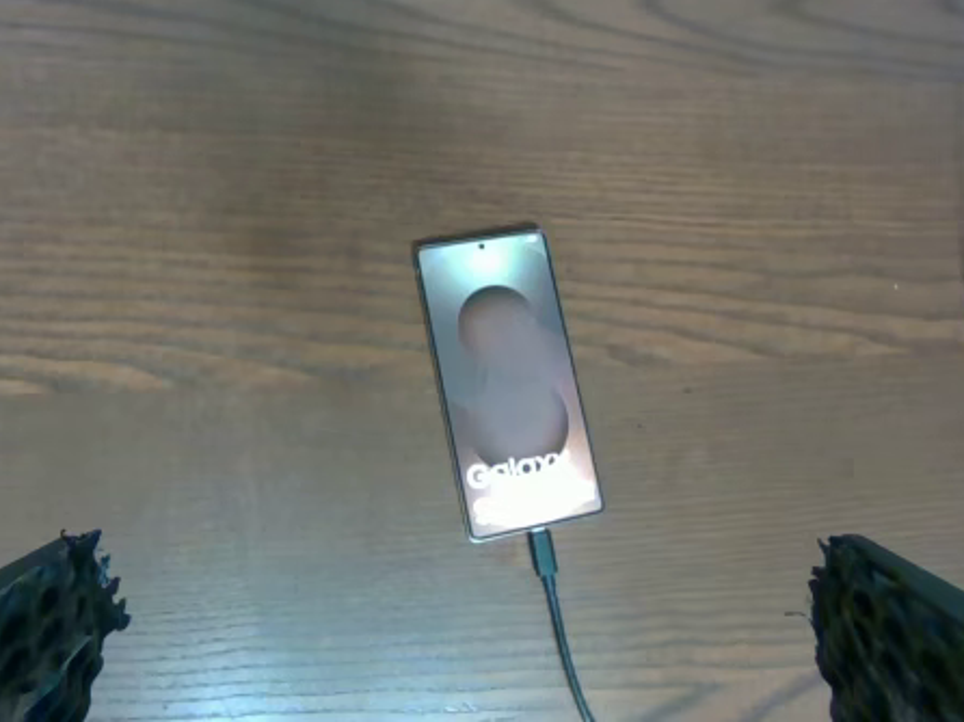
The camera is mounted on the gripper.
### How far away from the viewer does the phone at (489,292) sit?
Roughly 391 mm.

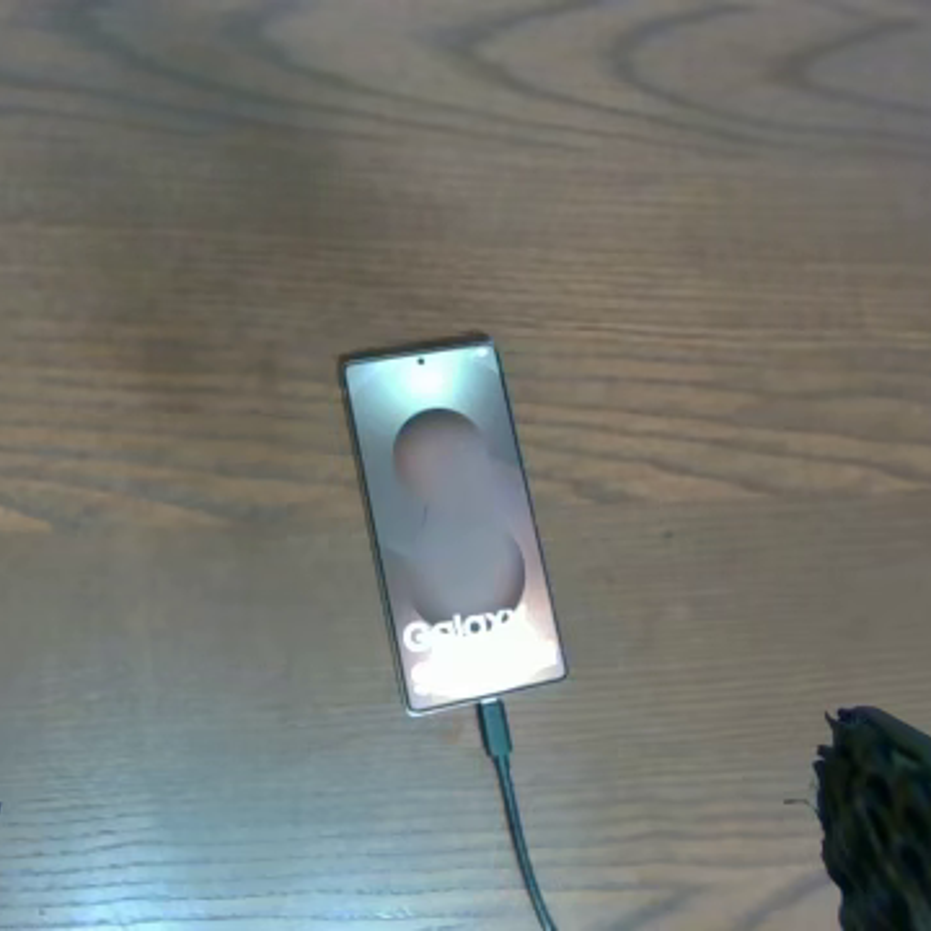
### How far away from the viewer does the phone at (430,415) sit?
Roughly 391 mm.

